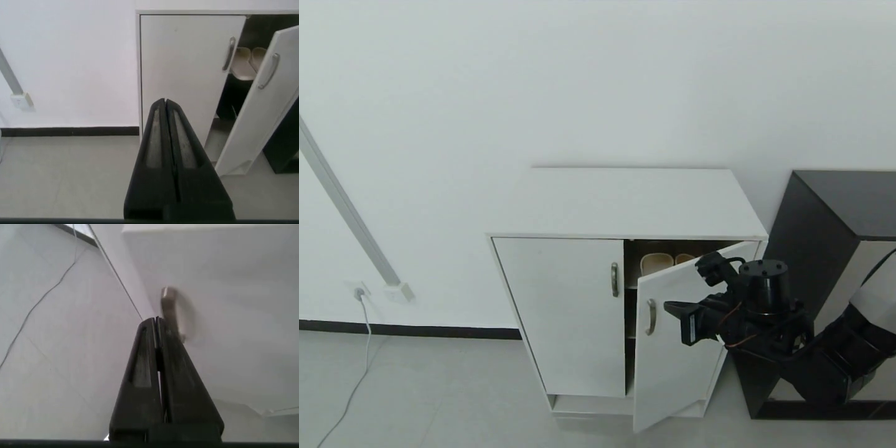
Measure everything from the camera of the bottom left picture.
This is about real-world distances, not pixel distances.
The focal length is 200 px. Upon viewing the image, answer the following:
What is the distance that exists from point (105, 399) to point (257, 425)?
24.56 inches

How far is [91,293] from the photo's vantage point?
1240mm

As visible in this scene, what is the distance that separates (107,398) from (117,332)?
0.34m

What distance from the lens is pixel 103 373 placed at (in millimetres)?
987

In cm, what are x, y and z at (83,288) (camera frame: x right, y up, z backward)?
(-41.9, 30.2, -127.5)

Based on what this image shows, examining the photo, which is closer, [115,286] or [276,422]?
[276,422]

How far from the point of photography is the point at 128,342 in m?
1.03

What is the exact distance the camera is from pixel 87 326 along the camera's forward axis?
44.65 inches

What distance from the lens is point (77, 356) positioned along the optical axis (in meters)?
1.06

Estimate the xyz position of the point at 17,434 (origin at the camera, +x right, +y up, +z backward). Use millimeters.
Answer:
(-646, -484, -965)

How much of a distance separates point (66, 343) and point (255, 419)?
3.169 ft

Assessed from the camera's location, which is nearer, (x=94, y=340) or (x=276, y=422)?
(x=276, y=422)

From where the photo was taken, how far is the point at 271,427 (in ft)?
2.45

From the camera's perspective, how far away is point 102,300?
119.0cm

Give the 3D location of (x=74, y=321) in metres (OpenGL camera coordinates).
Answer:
(-0.436, 0.085, -1.171)

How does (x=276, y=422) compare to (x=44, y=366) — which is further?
(x=44, y=366)

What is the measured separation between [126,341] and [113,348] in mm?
77

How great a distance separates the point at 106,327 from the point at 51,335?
1.138 ft

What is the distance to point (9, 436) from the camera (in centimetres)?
96.4

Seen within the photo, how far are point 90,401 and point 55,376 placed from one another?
9.93 inches

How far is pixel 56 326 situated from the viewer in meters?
1.19
